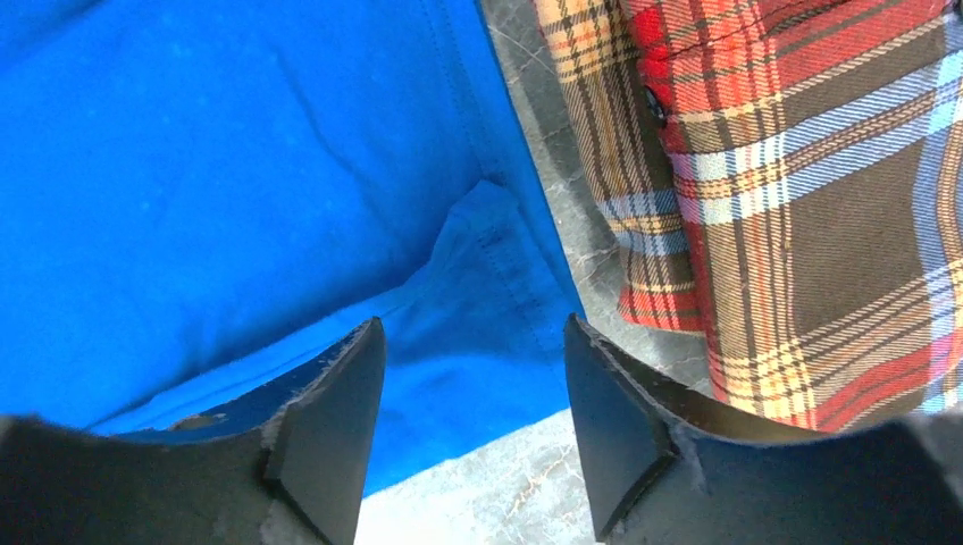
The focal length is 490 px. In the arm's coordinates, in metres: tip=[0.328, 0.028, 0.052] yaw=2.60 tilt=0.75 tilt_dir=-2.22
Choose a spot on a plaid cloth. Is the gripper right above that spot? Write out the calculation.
Plaid cloth: at (807, 87)
Going straight down, the gripper lands at: (465, 303)
Error right in the picture ~ 0.080 m
Error up in the picture ~ 0.065 m
Picture right, in the arm's axes = (cos(yaw), sin(yaw)) = (cos(2.60), sin(2.60)) = (-0.857, 0.516)
Picture up, in the arm's axes = (-sin(yaw), cos(yaw)) = (-0.516, -0.857)
Move = error right * picture right + error up * picture up = 0.080 * (-0.857, 0.516) + 0.065 * (-0.516, -0.857) = (-0.102, -0.014) m
Target = tip + move = (0.328, 0.028) + (-0.102, -0.014) = (0.226, 0.014) m
Length of the move = sqrt((-0.102)**2 + (-0.014)**2) = 0.103 m
Lined up (within 0.02 m)? 0.103 >= 0.02, so no
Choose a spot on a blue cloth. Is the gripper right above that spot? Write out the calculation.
Blue cloth: at (249, 142)
Going straight down, the gripper lands at: (465, 303)
Error right in the picture ~ -0.076 m
Error up in the picture ~ 0.059 m
Picture right, in the arm's axes = (cos(yaw), sin(yaw)) = (cos(2.60), sin(2.60)) = (-0.857, 0.516)
Picture up, in the arm's axes = (-sin(yaw), cos(yaw)) = (-0.516, -0.857)
Move = error right * picture right + error up * picture up = -0.076 * (-0.857, 0.516) + 0.059 * (-0.516, -0.857) = (0.035, -0.090) m
Target = tip + move = (0.328, 0.028) + (0.035, -0.090) = (0.363, -0.062) m
Length of the move = sqrt(0.035**2 + (-0.090)**2) = 0.097 m
Lined up (within 0.02 m)? 0.097 >= 0.02, so no
